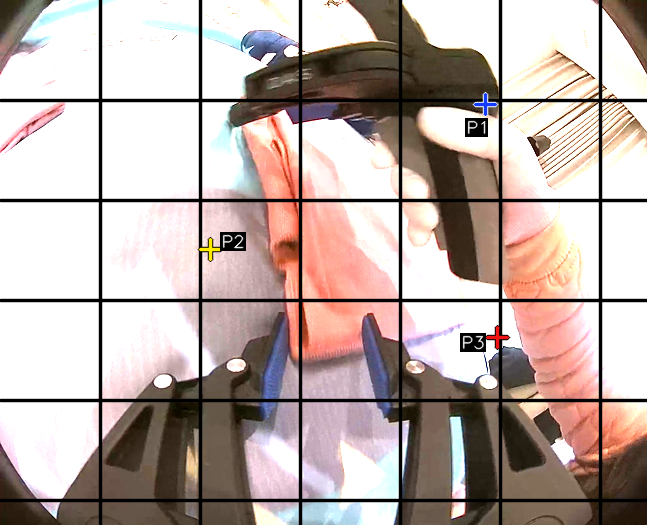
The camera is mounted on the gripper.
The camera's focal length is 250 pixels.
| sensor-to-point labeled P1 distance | 0.068 m. |
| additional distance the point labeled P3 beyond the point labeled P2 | 0.979 m. |
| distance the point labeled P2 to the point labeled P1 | 0.137 m. |
